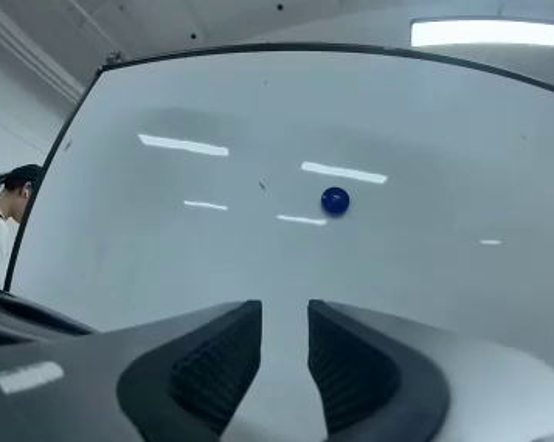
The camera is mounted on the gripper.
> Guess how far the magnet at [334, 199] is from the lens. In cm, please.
about 23.8 centimetres
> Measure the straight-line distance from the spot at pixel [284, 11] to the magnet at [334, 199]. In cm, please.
about 240.8 centimetres
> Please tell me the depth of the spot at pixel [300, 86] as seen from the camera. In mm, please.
about 295 millimetres
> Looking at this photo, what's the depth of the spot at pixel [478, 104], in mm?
about 258 millimetres
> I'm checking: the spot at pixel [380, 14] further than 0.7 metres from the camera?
yep
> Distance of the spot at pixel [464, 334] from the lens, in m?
about 0.193 metres
